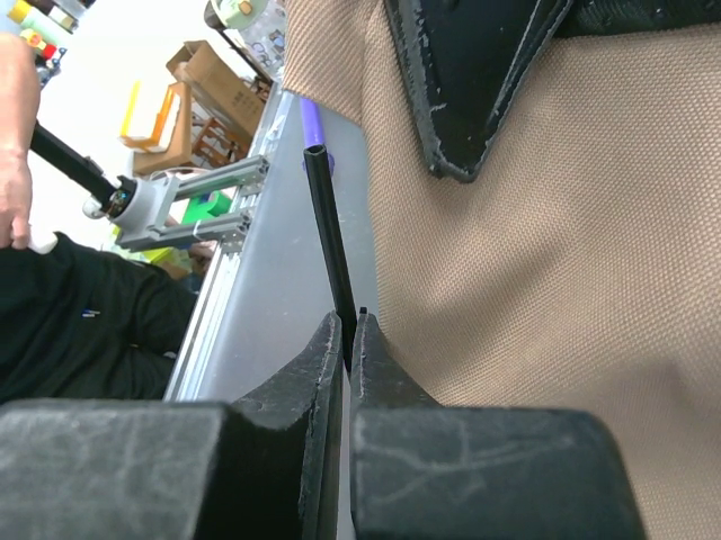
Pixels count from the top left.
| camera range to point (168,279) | 106 cm. |
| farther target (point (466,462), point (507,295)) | Point (507,295). |
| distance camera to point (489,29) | 10 cm. |
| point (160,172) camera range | 192 cm. |
